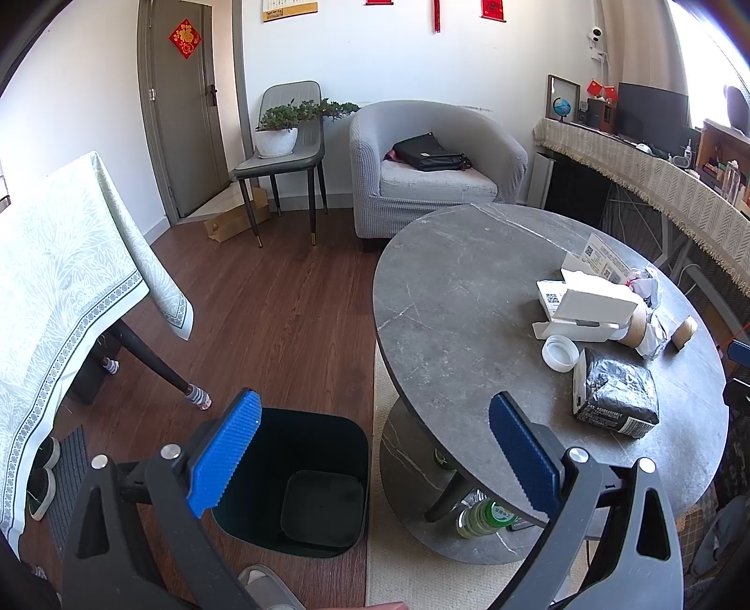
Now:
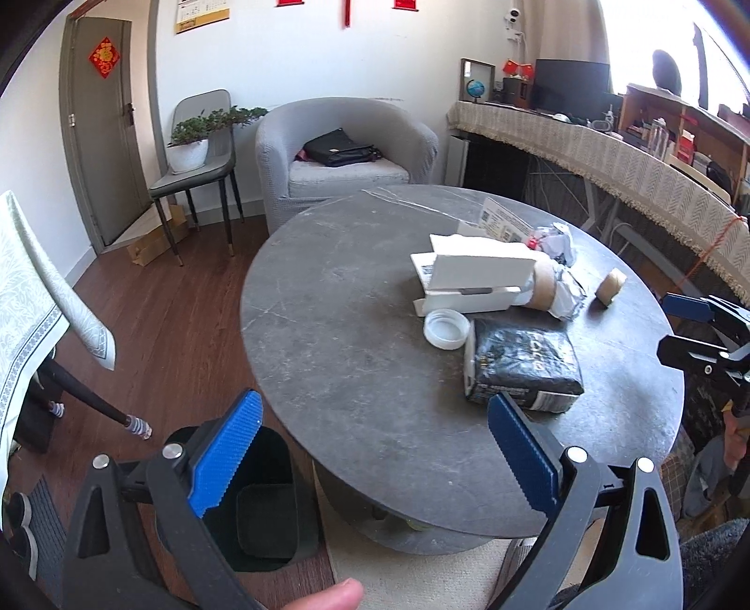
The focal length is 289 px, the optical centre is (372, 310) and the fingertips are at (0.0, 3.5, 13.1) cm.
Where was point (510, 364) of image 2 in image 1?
[611, 391]
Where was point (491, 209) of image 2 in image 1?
[596, 245]
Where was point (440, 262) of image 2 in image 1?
[569, 296]
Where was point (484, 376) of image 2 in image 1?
[594, 398]
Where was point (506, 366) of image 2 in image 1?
[609, 392]
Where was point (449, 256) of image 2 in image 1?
[576, 292]
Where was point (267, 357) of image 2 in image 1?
[405, 359]
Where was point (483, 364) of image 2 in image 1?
[592, 388]
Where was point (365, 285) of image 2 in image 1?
[490, 302]
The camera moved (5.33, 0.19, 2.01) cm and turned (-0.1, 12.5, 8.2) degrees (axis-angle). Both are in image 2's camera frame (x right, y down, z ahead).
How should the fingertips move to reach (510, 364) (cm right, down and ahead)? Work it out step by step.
Match in image 1: (611, 391)
Lens distortion: too large to triangulate
Depth by eye ≈ 14.7 cm
Right of the camera ≈ 7.7 cm
Down from the camera ≈ 3.0 cm
Offset = (right, down, depth) - fingertips = (7.7, 3.0, 14.7) - (0.0, 3.5, 13.1) = (7.7, -0.5, 1.6) cm
Would the fingertips close on that exact spot? no
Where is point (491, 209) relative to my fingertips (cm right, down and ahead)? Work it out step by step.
Match in image 1: (596, 245)
Lens distortion: too large to triangulate
Depth by eye ≈ 26.8 cm
Right of the camera ≈ 12.4 cm
Down from the camera ≈ -10.6 cm
Offset = (right, down, depth) - fingertips = (12.4, -10.6, 26.8) - (0.0, 3.5, 13.1) = (12.4, -14.1, 13.7) cm
Would the fingertips close on that exact spot? no
